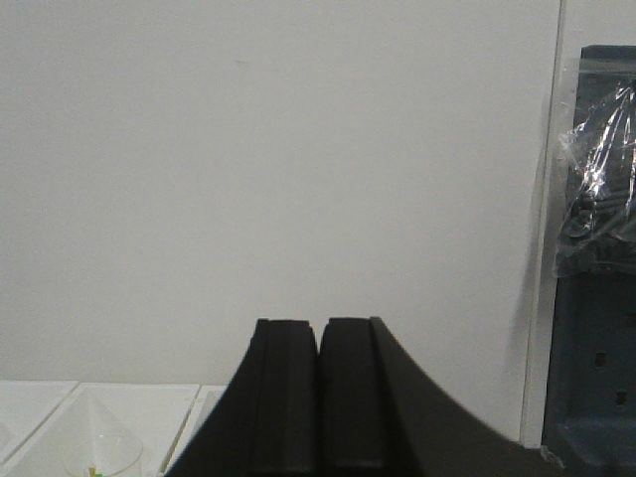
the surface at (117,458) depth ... 63.2 centimeters
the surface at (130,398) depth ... 65.4 centimeters
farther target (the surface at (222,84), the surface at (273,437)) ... the surface at (222,84)
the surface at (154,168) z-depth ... 67.2 centimeters
